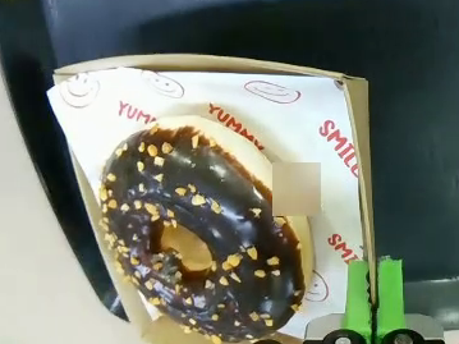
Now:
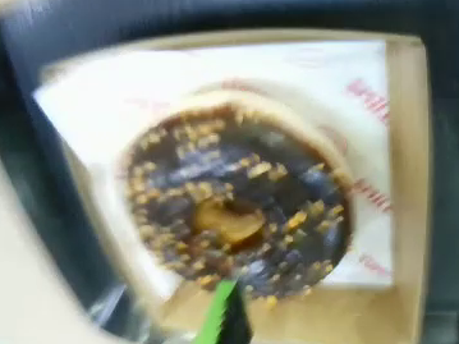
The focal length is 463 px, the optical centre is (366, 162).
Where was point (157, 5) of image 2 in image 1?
out of view
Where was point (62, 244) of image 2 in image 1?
[83, 229]
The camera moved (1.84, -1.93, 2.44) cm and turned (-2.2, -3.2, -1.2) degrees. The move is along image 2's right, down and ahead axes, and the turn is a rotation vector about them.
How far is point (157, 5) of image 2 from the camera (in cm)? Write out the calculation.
Same point in image 1: out of view, so can't triangulate
Depth by eye ~ 15.8 cm
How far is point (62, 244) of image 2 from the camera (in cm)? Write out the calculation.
Same point in image 1: (83, 229)
Lens distortion: too large to triangulate
Depth by eye ~ 21.4 cm
